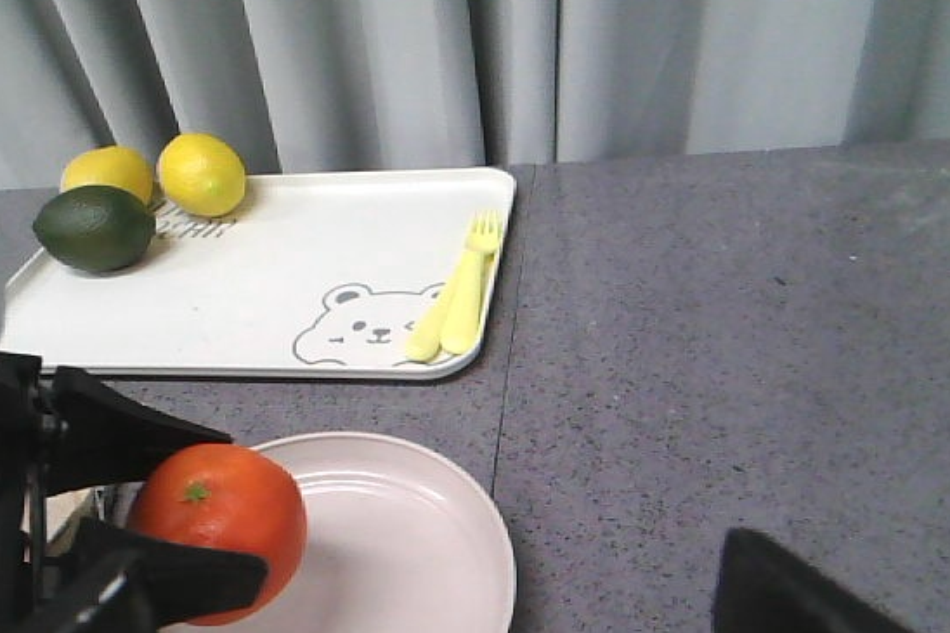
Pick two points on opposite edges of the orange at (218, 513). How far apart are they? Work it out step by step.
Physical span ≈ 7.0 cm
Opposite edges: (177, 452), (275, 599)
Span in pixels = √((275 - 177)² + (599 - 452)²) = 177 px
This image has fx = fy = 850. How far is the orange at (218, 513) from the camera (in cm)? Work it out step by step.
Distance from the camera = focal length × physical span / span in pixels = 850 × 7.0 / 177 = 33.6 cm
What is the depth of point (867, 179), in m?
0.638
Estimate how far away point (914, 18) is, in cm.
63.6
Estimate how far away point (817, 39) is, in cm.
64.6
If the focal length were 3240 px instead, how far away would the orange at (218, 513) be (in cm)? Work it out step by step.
Distance from the camera = focal length × physical span / span in pixels = 3240 × 7.0 / 177 = 128.1 cm
